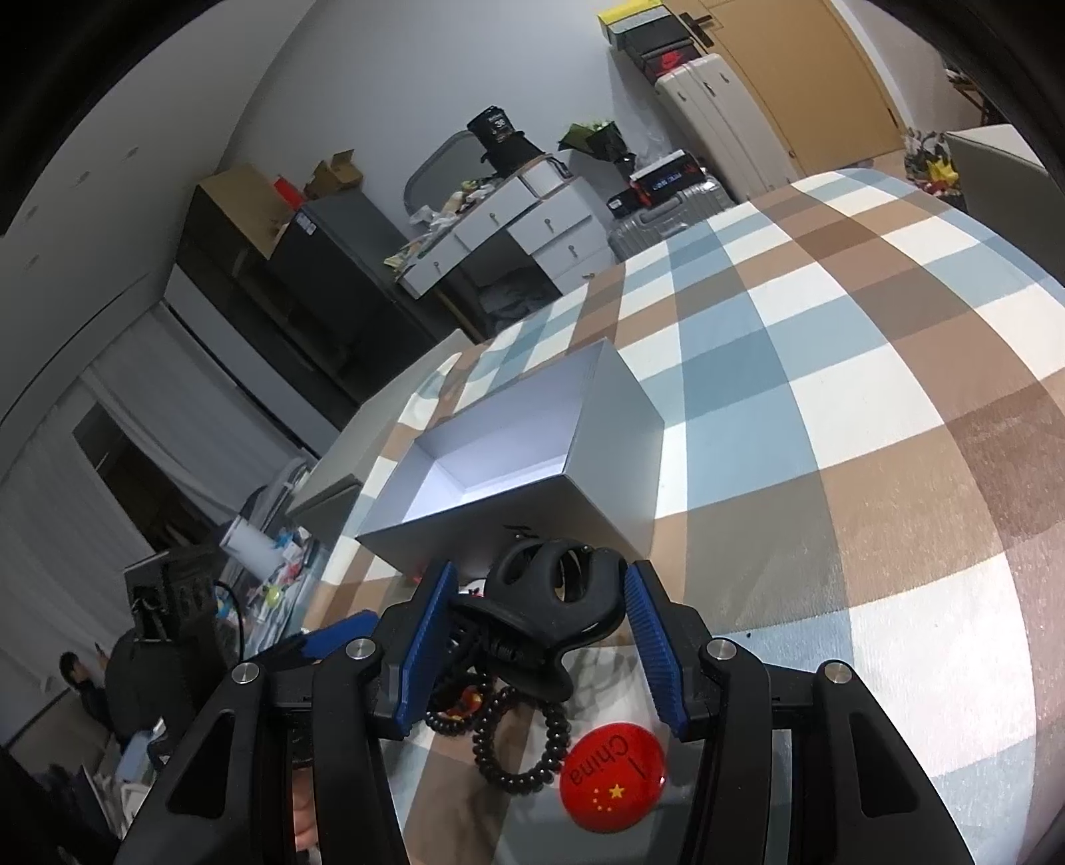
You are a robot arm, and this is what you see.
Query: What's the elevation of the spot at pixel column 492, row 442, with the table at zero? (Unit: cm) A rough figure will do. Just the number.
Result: 3
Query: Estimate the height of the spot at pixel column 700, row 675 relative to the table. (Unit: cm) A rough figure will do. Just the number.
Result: 6
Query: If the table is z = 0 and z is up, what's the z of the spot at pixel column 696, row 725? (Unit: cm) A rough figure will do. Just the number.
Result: 7
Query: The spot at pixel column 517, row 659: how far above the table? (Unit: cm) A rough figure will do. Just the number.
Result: 5
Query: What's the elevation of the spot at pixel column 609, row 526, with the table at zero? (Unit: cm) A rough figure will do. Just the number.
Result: 3
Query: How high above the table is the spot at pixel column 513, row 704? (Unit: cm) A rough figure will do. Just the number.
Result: 0
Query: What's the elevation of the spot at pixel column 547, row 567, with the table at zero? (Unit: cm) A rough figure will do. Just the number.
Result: 6
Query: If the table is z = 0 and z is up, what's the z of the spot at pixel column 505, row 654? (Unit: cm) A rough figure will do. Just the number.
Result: 6
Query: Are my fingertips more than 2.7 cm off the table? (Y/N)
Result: Y
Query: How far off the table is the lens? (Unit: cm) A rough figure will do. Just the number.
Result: 14
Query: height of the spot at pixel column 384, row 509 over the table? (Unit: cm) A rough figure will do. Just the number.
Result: 5
